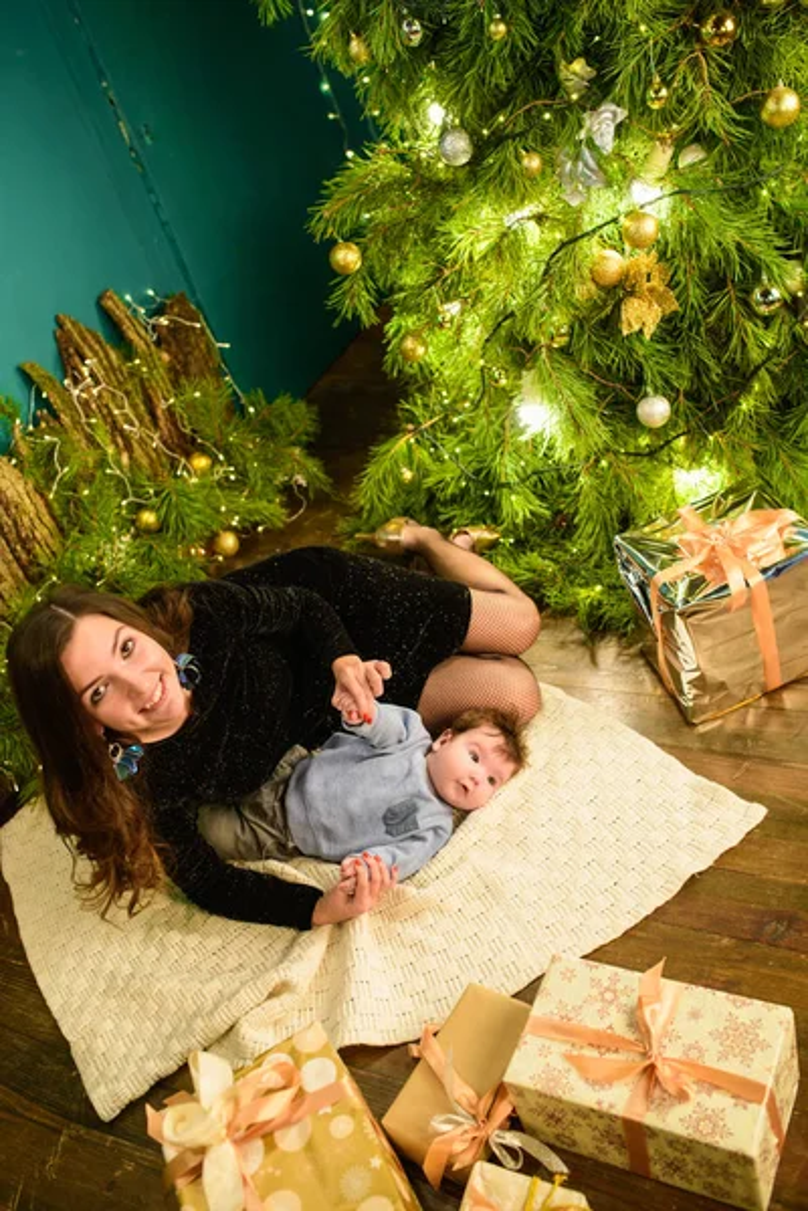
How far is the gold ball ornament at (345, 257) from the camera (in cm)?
216.0
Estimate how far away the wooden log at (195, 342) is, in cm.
310.9
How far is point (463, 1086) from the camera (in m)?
1.44
